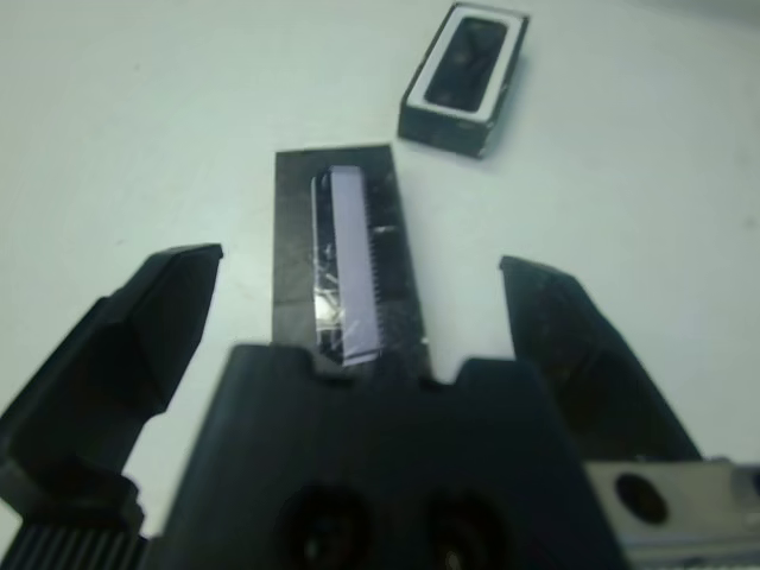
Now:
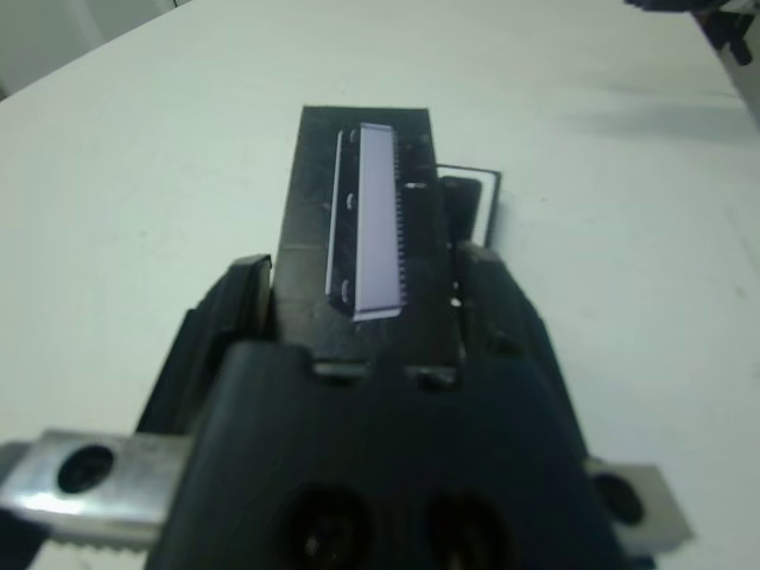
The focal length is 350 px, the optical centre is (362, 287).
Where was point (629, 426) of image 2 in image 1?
[617, 261]
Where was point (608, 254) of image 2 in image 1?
[624, 116]
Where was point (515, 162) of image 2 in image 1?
[543, 21]
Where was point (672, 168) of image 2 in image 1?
[701, 45]
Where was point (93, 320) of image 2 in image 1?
[90, 146]
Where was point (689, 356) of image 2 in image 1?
[686, 210]
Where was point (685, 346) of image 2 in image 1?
[684, 201]
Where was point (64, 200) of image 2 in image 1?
[54, 37]
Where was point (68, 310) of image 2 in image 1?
[64, 138]
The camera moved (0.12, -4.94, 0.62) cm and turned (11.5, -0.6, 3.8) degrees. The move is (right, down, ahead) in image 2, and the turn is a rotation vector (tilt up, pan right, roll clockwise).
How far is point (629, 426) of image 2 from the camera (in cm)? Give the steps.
Same point in image 1: (617, 261)
Lens distortion: small
Without the rotation = (617, 261) rotated by (-11.5, 0.6, -3.8) degrees = (623, 314)
Disparity in y = 314 - 426 = -112 px
Pixels from centre = 314 - 287 = 27 px
Depth = (focal length * move down - pixels from centre * move ahead) / disparity = (350 * (-4.94) - 27 * 0.62) / (-112) = (-1729 - 16.74) / (-112) = -1745.74 / (-112) = 15.6 cm
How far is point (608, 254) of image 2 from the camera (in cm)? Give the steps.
Same point in image 1: (624, 116)
Lens distortion: small
Without the rotation = (624, 116) rotated by (-11.5, 0.6, -3.8) degrees = (601, 180)
Disparity in y = 180 - 254 = -74 px
Pixels from centre = 180 - 287 = -107 px
Depth = (focal length * move down - pixels from centre * move ahead) / disparity = (350 * (-4.94) - (-107) * 0.62) / (-74) = (-1729 - (-66.34)) / (-74) = -1662.66 / (-74) = 22.5 cm
